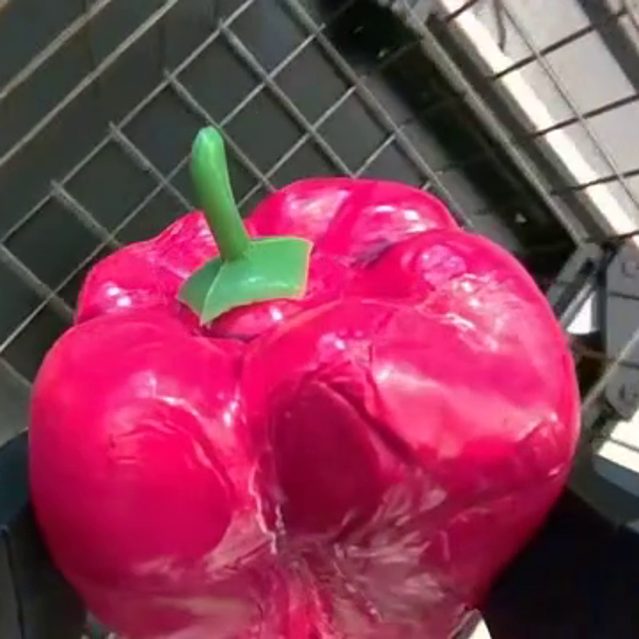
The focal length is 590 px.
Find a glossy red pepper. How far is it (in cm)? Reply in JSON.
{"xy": [306, 426], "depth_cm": 6.4}
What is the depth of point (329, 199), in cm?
9.0
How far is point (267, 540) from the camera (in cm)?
6.8
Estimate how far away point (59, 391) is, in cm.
7.0
